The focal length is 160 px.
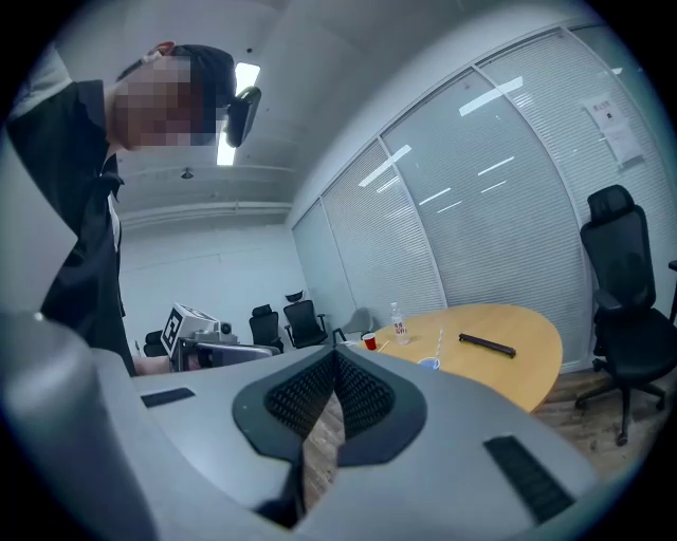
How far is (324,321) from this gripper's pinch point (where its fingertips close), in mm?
2762

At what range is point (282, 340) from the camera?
100.63 inches

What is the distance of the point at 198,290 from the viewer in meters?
2.07

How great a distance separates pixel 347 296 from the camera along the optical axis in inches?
83.09

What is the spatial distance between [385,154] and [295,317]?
2.64 metres

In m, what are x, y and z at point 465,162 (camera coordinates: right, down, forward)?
(0.908, -0.761, 0.837)

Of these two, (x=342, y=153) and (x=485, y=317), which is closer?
(x=485, y=317)

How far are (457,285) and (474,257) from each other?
0.843 feet

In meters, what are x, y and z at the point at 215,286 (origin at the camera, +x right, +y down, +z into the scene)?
(-2.028, 0.308, 2.223)

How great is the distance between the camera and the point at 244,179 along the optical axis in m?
2.36

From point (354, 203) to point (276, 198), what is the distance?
6.931 feet

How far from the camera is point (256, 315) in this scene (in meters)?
2.40

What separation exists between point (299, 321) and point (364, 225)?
1.93 m

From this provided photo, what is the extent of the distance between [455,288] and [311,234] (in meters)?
2.08

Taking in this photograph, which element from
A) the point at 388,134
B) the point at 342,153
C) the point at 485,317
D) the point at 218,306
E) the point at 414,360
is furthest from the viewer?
the point at 218,306

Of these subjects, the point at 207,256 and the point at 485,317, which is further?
the point at 207,256

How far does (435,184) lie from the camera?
105.5 cm

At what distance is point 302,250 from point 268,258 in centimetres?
64.6

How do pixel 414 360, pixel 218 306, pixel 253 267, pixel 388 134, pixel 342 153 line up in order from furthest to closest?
pixel 253 267 > pixel 218 306 > pixel 342 153 > pixel 388 134 > pixel 414 360

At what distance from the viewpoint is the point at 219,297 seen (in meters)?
2.23

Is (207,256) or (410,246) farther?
(207,256)

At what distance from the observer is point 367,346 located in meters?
0.84

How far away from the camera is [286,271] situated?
290.0 centimetres

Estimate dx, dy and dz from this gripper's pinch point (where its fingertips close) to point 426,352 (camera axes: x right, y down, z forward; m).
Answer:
(0.399, 0.325, 0.508)

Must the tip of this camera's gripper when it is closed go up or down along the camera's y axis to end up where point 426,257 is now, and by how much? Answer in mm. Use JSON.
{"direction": "up", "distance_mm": 144}

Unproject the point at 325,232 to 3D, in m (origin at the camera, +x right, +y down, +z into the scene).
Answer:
(-0.197, -0.497, 2.219)

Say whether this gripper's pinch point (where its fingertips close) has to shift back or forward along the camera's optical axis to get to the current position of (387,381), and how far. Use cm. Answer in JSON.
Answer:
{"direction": "back", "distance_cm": 3.9}
